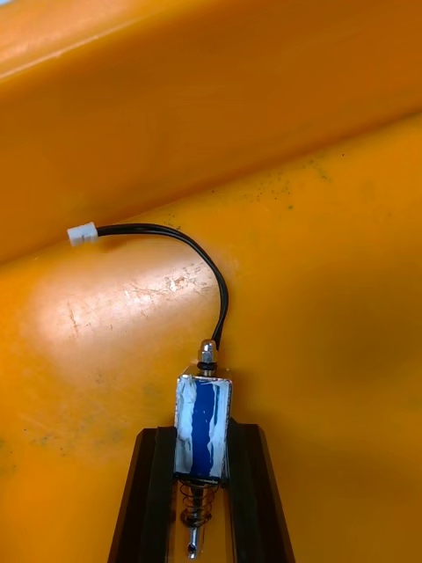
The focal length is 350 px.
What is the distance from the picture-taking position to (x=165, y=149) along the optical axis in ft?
0.291

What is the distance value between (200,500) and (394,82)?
0.126 metres

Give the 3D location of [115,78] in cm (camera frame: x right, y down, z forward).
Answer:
(-1.6, -3.6, 6.3)

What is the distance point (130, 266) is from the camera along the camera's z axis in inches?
4.70

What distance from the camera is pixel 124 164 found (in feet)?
0.294

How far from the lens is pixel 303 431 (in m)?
0.106

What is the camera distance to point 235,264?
115 mm

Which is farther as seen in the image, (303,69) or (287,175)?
(287,175)

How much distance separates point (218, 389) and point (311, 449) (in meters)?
0.038

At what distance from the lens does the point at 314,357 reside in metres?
0.109

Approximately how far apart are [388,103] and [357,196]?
28 mm

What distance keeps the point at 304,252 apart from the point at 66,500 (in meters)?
0.113

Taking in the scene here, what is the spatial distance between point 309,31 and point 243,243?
0.203 ft

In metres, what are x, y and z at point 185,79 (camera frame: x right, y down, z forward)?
(-0.003, -0.039, 0.068)

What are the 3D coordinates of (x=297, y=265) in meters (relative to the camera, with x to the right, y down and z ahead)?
(0.031, -0.003, 0.113)

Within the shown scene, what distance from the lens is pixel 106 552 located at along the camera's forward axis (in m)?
0.109

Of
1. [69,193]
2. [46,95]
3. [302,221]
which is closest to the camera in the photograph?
[46,95]

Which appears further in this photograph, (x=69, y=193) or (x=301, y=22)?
(x=69, y=193)

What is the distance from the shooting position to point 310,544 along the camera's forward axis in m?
0.102

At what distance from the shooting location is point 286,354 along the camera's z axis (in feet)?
0.361

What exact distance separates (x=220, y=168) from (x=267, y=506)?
9.0 centimetres

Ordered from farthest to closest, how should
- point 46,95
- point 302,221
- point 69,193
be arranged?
point 302,221 → point 69,193 → point 46,95

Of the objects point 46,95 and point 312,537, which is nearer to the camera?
point 46,95
